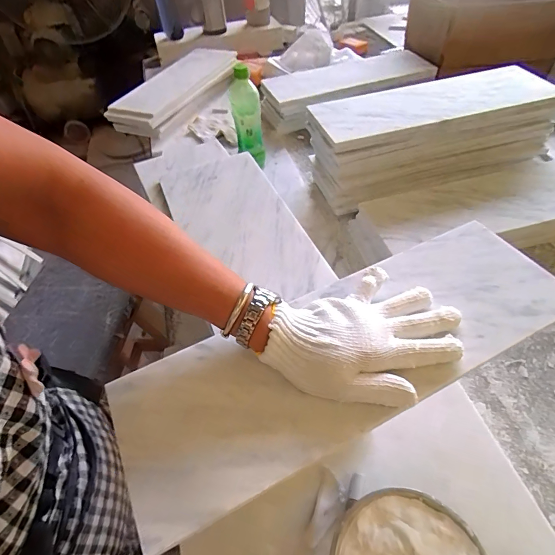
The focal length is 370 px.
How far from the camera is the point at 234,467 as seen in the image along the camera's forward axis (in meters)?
0.279

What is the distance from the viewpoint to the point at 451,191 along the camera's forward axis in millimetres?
684

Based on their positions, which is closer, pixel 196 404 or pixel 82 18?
pixel 196 404

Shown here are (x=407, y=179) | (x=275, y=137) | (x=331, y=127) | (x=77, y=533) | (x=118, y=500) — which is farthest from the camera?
(x=275, y=137)

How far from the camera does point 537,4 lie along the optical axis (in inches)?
36.03

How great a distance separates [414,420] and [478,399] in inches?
4.06

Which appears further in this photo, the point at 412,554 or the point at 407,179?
the point at 407,179

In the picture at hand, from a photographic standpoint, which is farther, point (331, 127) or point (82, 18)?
point (82, 18)

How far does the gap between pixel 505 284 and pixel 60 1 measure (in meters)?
2.680

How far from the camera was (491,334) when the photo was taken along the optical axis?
0.345 meters

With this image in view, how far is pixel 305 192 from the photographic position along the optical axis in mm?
829

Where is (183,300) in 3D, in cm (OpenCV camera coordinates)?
(-7.9, 2.0, 31.2)

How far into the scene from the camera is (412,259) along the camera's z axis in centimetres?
41.8

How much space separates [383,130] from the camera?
640 millimetres

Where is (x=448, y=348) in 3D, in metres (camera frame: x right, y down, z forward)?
(0.152, 0.064, 0.318)

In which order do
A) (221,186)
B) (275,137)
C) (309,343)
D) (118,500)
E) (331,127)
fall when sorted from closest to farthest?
(309,343), (118,500), (221,186), (331,127), (275,137)

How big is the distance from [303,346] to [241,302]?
66mm

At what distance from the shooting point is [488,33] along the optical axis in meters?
1.011

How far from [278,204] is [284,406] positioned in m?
0.300

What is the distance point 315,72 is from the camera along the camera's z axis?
1.083m

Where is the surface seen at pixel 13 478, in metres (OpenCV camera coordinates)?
(-0.190, 0.146, 0.261)

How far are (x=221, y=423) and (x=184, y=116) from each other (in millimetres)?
978

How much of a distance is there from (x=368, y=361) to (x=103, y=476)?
31.0cm
